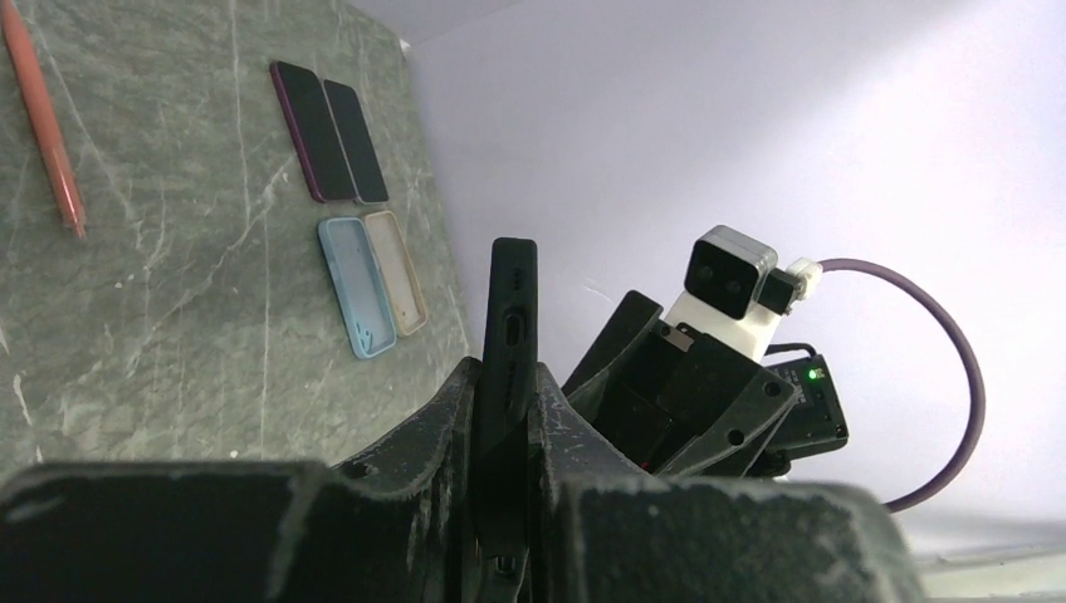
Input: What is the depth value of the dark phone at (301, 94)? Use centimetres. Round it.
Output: 57 cm
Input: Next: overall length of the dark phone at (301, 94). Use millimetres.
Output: 146 mm
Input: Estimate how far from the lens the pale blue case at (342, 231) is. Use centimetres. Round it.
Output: 59 cm
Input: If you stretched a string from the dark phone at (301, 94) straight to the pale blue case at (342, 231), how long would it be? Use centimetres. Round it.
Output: 15 cm
